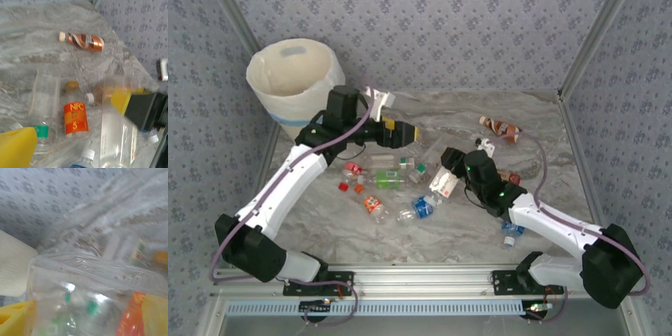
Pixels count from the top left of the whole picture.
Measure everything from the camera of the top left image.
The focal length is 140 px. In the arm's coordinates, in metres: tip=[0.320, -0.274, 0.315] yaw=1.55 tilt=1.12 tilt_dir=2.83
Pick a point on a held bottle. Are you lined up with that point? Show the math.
Held bottle: at (117, 139)
Where the gripper would land if it went straight down: (39, 163)
Error right in the picture: about 0.102 m
Error up in the picture: about 0.032 m
Picture right, in the arm's axes = (cos(yaw), sin(yaw)) = (cos(1.55), sin(1.55)) = (0.021, 1.000)
Picture up, in the arm's axes = (-sin(yaw), cos(yaw)) = (-1.000, 0.021)
Move = error right * picture right + error up * picture up = 0.102 * (0.021, 1.000) + 0.032 * (-1.000, 0.021) = (-0.030, 0.103) m
New position = tip + move = (0.320, -0.274) + (-0.030, 0.103) = (0.290, -0.171) m
Distance to move = sqrt((-0.030)^2 + 0.103^2) = 0.107 m
Lined up (within 0.02 m)? 0.107 >= 0.02, so no
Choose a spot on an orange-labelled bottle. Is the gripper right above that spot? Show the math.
Orange-labelled bottle: at (75, 118)
Where the gripper would land if it went straight down: (39, 163)
Error right in the picture: about 0.053 m
Error up in the picture: about 0.096 m
Picture right, in the arm's axes = (cos(yaw), sin(yaw)) = (cos(1.55), sin(1.55)) = (0.021, 1.000)
Picture up, in the arm's axes = (-sin(yaw), cos(yaw)) = (-1.000, 0.021)
Move = error right * picture right + error up * picture up = 0.053 * (0.021, 1.000) + 0.096 * (-1.000, 0.021) = (-0.095, 0.055) m
New position = tip + move = (0.320, -0.274) + (-0.095, 0.055) = (0.225, -0.219) m
Distance to move = sqrt((-0.095)^2 + 0.055^2) = 0.110 m
Lined up (within 0.02 m)? 0.110 >= 0.02, so no
